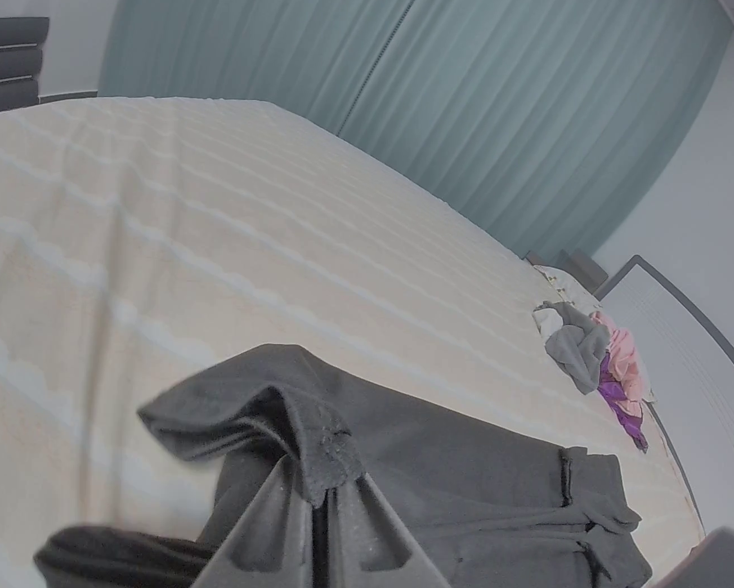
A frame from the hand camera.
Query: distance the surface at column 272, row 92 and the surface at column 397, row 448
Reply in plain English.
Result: The distance of the surface at column 272, row 92 from the surface at column 397, row 448 is about 167.4 cm.
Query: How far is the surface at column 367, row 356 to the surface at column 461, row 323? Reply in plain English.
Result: Measured in 3D, the distance from the surface at column 367, row 356 to the surface at column 461, row 323 is 20.2 cm.
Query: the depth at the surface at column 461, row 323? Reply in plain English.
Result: The image puts the surface at column 461, row 323 at a depth of 39.5 cm.
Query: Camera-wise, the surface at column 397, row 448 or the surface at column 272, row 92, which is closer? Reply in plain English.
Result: Looking at the surface at column 397, row 448 and the surface at column 272, row 92, what sits nearer the lens is the surface at column 397, row 448.
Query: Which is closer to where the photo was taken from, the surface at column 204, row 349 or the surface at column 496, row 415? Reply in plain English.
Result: Between the surface at column 204, row 349 and the surface at column 496, row 415, the one closer to the camera is the surface at column 204, row 349.
